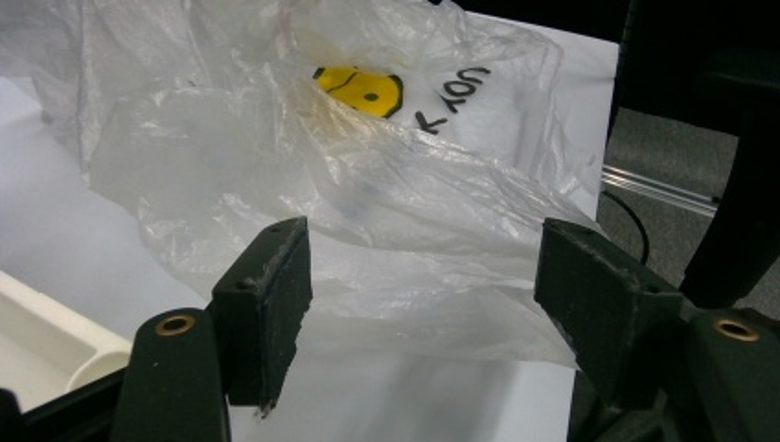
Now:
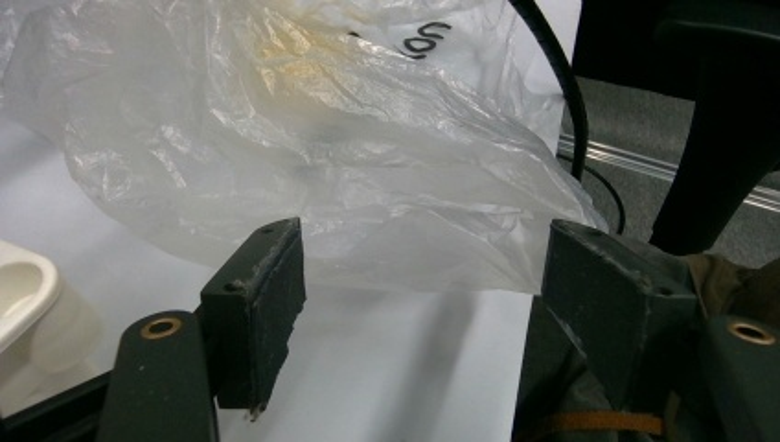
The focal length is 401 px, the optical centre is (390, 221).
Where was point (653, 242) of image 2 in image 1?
[684, 286]
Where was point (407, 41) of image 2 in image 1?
[447, 85]
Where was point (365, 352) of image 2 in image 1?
[409, 416]
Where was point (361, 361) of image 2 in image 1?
[406, 426]
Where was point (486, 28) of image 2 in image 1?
[526, 76]
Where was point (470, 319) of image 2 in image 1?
[513, 386]
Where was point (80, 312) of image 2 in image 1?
hidden
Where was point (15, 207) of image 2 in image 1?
[76, 246]
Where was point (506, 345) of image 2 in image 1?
[550, 416]
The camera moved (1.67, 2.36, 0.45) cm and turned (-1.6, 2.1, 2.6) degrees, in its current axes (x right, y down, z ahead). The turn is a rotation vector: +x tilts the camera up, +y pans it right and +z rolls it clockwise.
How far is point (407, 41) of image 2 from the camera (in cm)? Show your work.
Same point in image 1: (447, 85)
Lens distortion: small
Without the rotation = (447, 85) rotated by (1.6, -2.1, -2.6) degrees = (426, 71)
Disparity in y = 71 - 41 = 30 px
Pixels from centre = 71 - 221 = -150 px
Depth = (focal length · move down - pixels from centre · move ahead) / disparity = (401 · 2.36 - (-150) · 0.45) / 30 = (946.36 - (-67.5)) / 30 = 1013.86 / 30 = 33.8 cm
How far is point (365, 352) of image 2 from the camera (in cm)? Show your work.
Same point in image 1: (409, 416)
Lens distortion: small
Without the rotation = (409, 416) rotated by (1.6, -2.1, -2.6) degrees = (403, 401)
Disparity in y = 401 - 352 = 49 px
Pixels from centre = 401 - 221 = 180 px
Depth = (focal length · move down - pixels from centre · move ahead) / disparity = (401 · 2.36 - 180 · 0.45) / 49 = (946.36 - 81) / 49 = 865.36 / 49 = 17.7 cm
